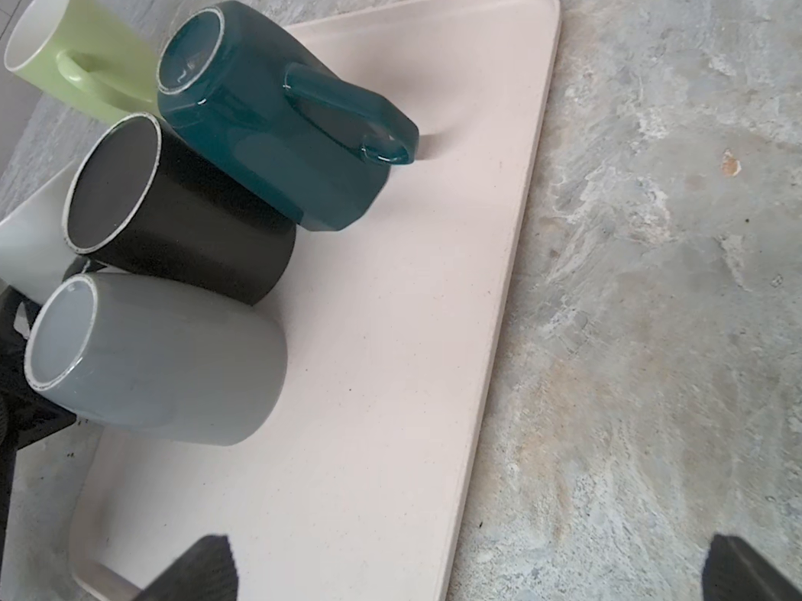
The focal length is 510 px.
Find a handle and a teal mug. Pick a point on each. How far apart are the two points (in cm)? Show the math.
Handle: at (376, 108), depth ≈ 26.8 cm
Teal mug: at (305, 137), depth ≈ 27.7 cm
Difference across the image ≈ 4.2 cm
Depth difference = 27.7 - 26.8 = 0.9 cm
Straight-line distance = √(difference across the image² + depth difference²) = √(4.2² + 0.9²) = 4.3 cm
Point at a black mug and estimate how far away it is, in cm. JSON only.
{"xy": [157, 216], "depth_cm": 27.2}
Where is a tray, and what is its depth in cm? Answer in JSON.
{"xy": [335, 499], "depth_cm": 26.9}
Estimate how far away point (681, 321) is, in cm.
22.5
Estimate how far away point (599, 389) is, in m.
0.231
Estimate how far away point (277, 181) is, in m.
0.290
